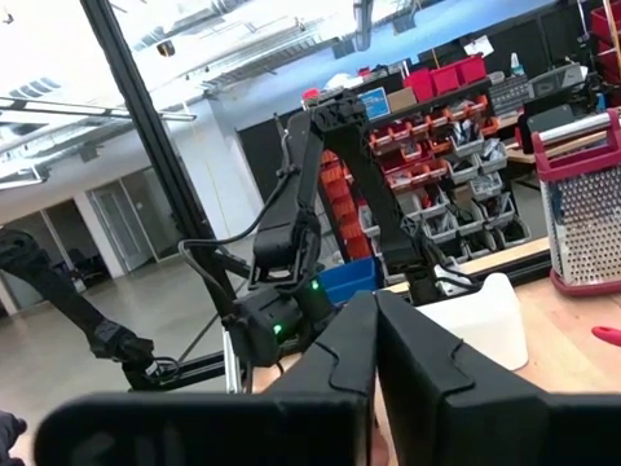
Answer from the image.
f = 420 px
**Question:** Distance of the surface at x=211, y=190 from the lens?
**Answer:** Around 531 cm.

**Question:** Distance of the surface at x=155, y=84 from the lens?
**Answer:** Around 463 cm.

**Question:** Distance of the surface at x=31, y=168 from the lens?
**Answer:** Around 533 cm.

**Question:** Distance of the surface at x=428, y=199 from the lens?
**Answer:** Around 230 cm.

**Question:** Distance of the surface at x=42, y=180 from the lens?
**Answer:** Around 538 cm.

